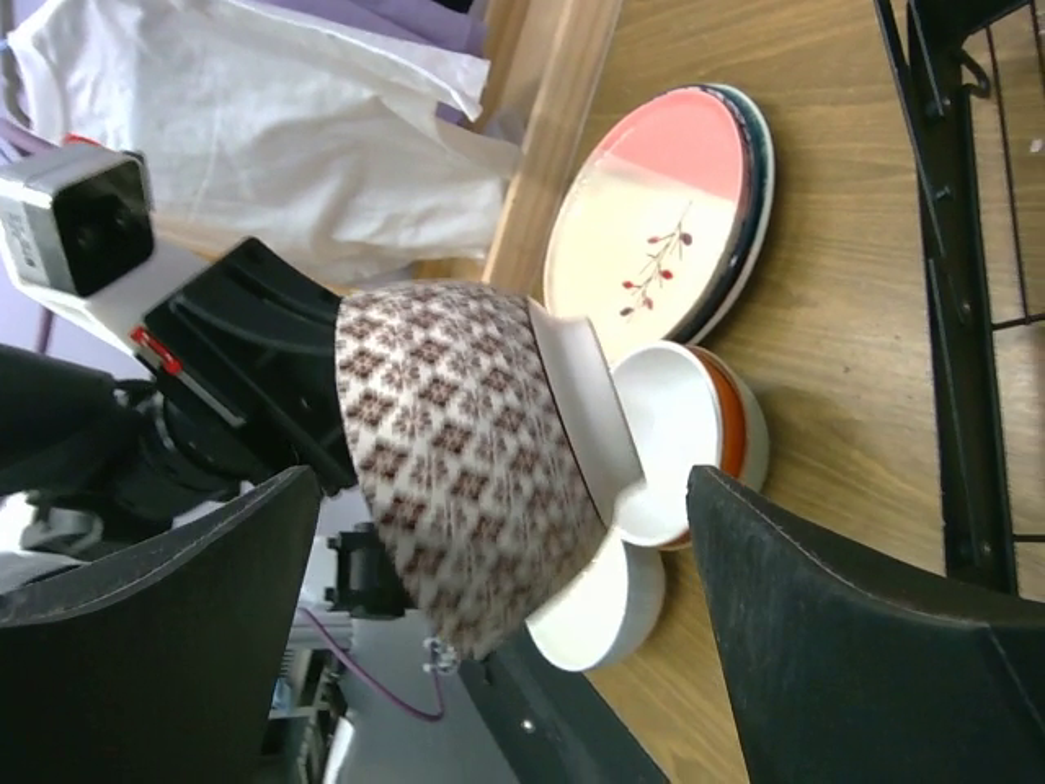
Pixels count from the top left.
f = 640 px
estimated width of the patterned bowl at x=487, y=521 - 5 cm
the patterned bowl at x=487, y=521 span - 10 cm
